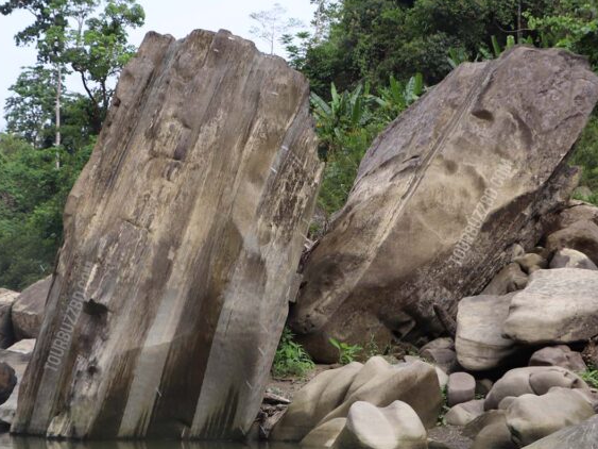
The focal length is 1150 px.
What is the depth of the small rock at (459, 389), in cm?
1160.9
